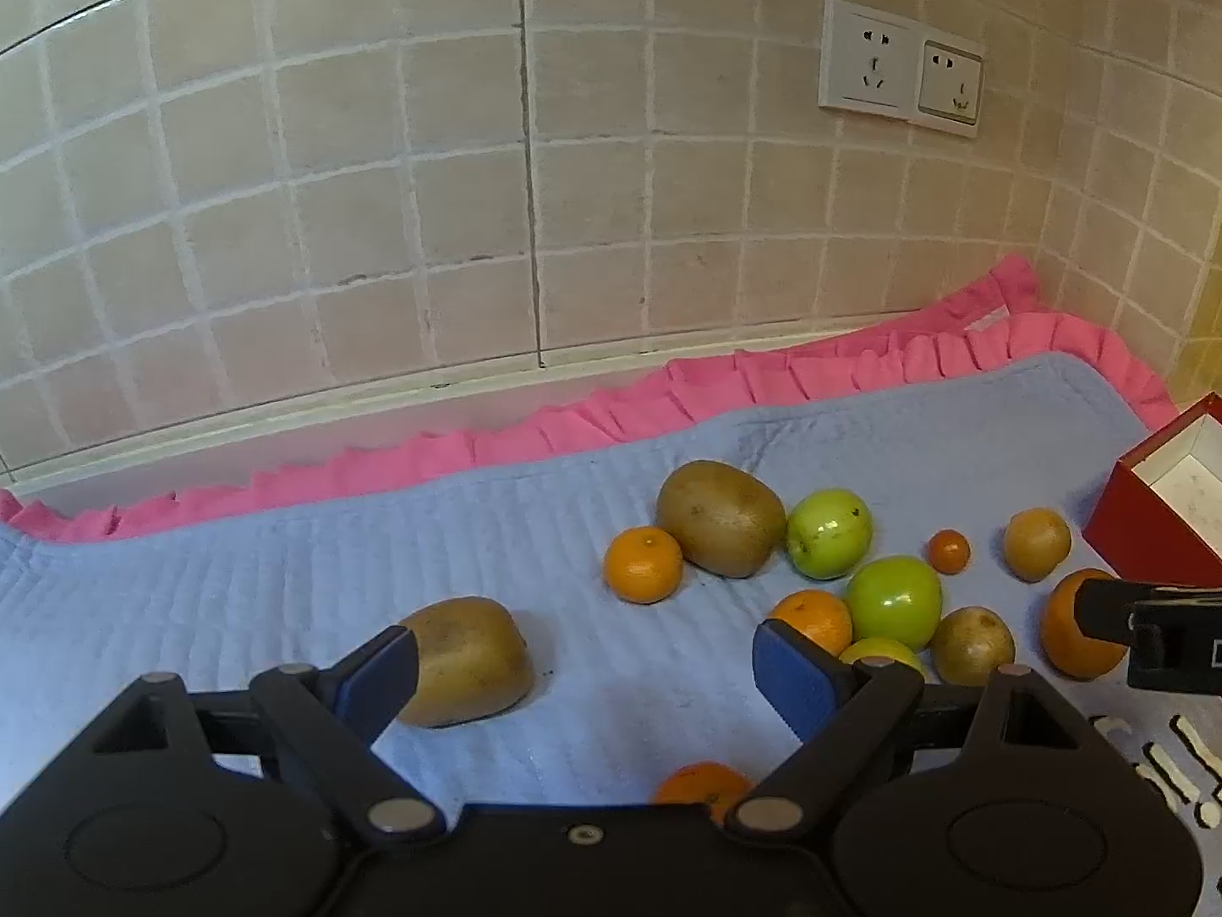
The width across the small orange fruit at [645, 562] works out to 3.8 centimetres.
The small orange fruit at [645, 562] has a depth from the camera of 29.1 centimetres.
The camera's distance to the round green fruit at [894, 596] comes out to 26.1 centimetres.
